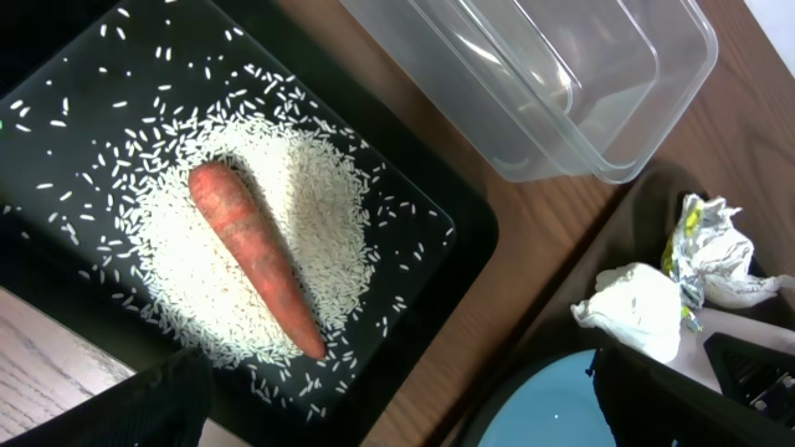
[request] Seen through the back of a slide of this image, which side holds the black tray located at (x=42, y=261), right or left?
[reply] right
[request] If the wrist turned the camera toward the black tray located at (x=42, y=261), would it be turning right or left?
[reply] left
